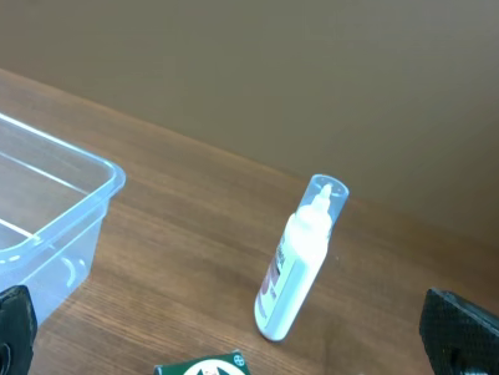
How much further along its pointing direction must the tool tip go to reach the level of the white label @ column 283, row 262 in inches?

7.1 inches

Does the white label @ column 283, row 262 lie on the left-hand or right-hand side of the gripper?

right

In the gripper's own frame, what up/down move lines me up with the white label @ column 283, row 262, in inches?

down by 5.1 inches

